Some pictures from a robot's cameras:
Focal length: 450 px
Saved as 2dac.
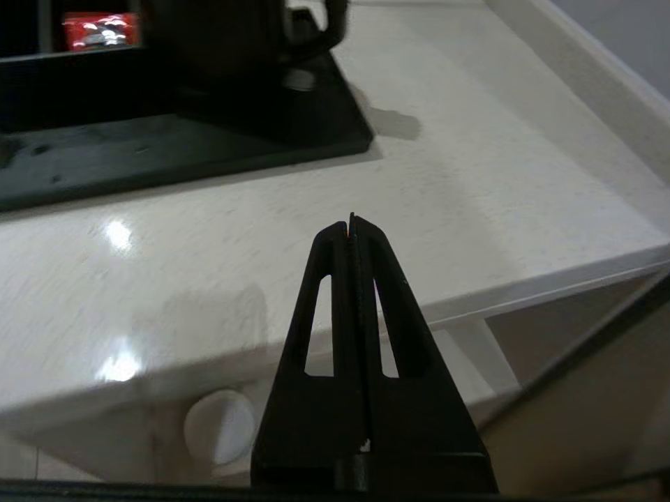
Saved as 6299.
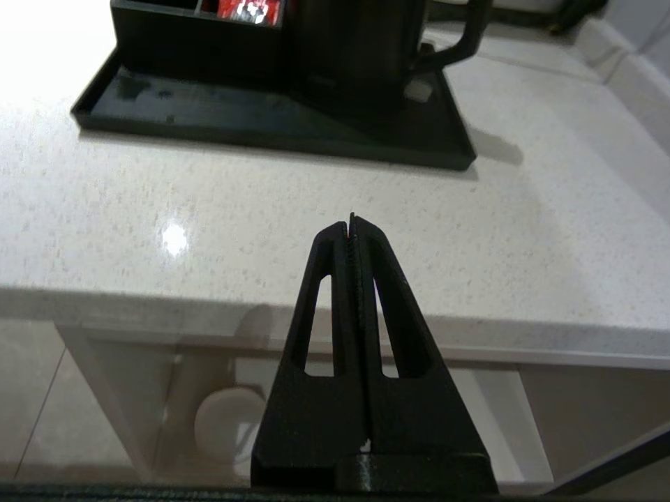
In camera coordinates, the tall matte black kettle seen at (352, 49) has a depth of 403 mm.
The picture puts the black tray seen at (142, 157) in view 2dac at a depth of 378 mm.
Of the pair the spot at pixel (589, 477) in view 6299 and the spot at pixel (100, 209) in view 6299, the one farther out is the spot at pixel (589, 477) in view 6299.
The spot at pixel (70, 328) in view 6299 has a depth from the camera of 294 mm.
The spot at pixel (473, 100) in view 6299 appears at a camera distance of 512 mm.
